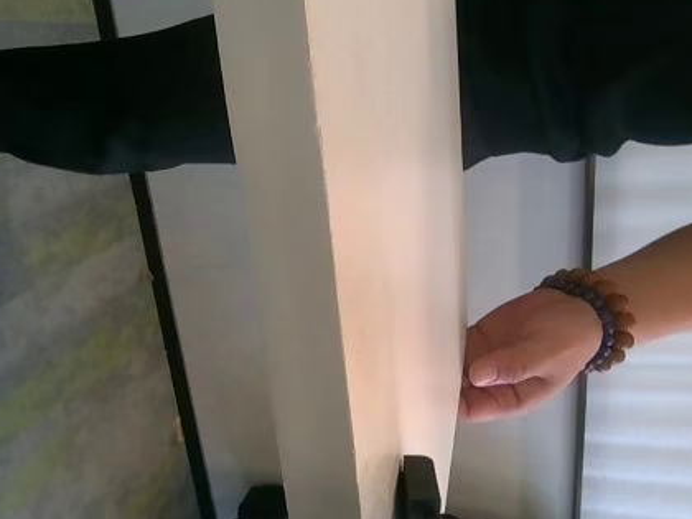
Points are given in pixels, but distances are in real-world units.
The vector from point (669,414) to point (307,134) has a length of 1.506 m.
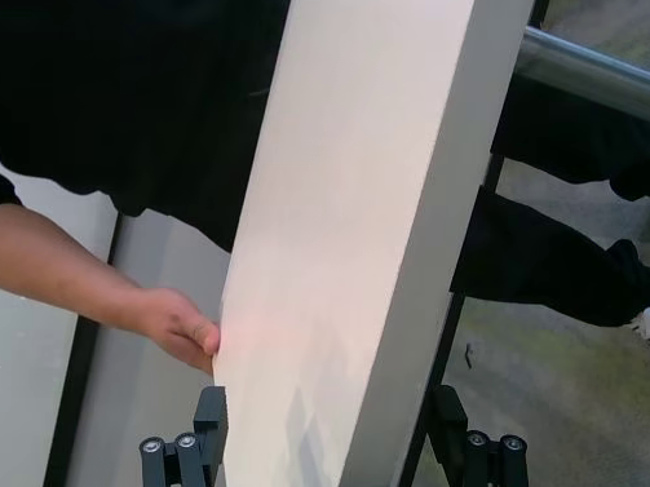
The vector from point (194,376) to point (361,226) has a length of 1.281 m.
